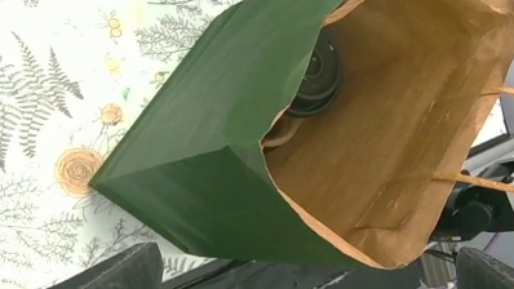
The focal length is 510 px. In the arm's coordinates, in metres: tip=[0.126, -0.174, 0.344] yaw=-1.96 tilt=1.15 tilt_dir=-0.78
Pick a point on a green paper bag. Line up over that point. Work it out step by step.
Green paper bag: pixel (349, 192)
Where the gripper would land: (48, 260)
Error right in the picture: about 0.149 m
Error up in the picture: about 0.047 m
Picture right, in the arm's axes = (cos(yaw), sin(yaw)) = (cos(-1.96), sin(-1.96)) = (-0.379, -0.925)
Picture up, in the arm's axes = (-sin(yaw), cos(yaw)) = (0.925, -0.379)
Move = error right * picture right + error up * picture up = 0.149 * (-0.379, -0.925) + 0.047 * (0.925, -0.379) = (-0.013, -0.156) m
Goal = tip + move = (0.126, -0.174) + (-0.013, -0.156) = (0.113, -0.330) m
Distance to move = sqrt((-0.013)^2 + (-0.156)^2) = 0.157 m
Already lined up (within 0.02 m)? 0.157 >= 0.02, so no
